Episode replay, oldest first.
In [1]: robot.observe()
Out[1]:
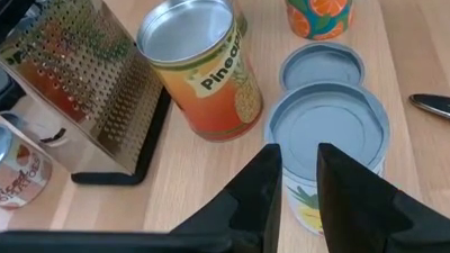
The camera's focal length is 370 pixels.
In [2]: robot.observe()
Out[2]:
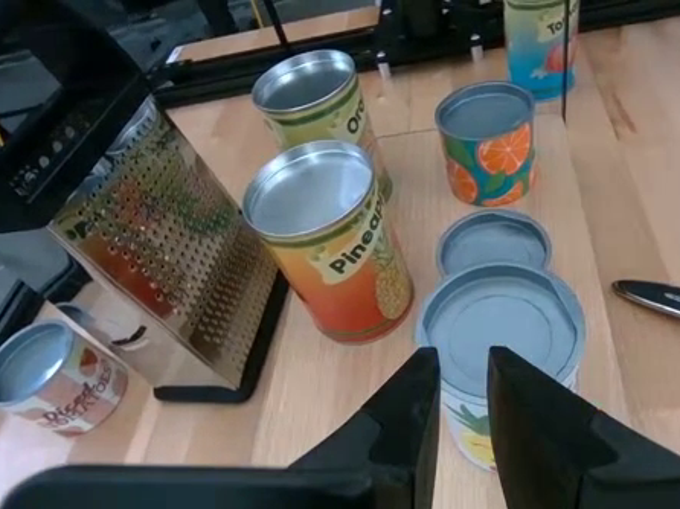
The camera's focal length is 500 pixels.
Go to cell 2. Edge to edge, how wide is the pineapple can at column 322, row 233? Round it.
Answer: roughly 6 cm
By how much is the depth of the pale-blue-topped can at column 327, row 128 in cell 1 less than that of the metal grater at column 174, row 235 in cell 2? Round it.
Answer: 10 cm
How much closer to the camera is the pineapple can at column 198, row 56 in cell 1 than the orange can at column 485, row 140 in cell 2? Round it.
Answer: 8 cm
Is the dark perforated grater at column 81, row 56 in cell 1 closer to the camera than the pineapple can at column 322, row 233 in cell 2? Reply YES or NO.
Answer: NO
